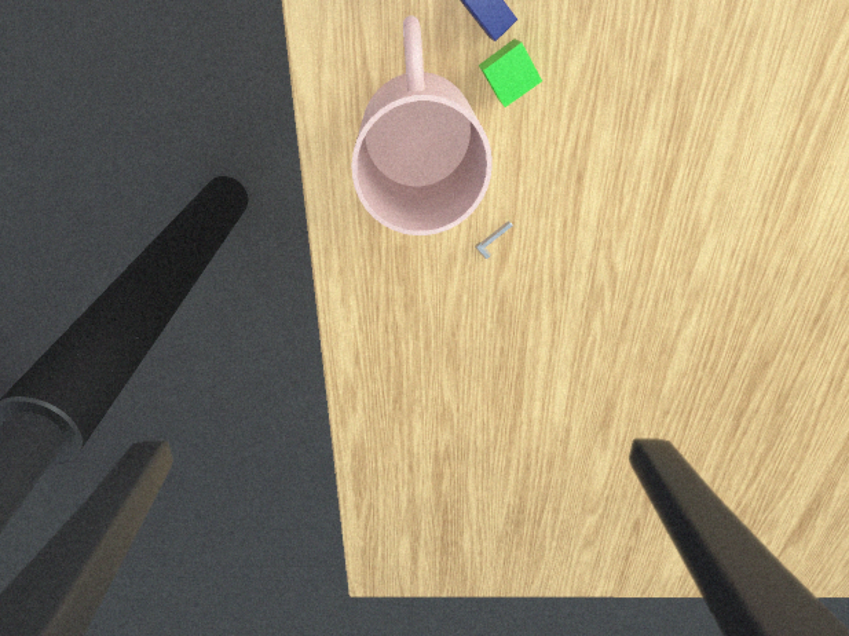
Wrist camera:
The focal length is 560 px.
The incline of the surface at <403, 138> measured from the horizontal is 0 degrees.
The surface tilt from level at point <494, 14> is 0 degrees.
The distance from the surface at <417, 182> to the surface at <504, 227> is 78 millimetres.
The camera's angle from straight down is 31 degrees.
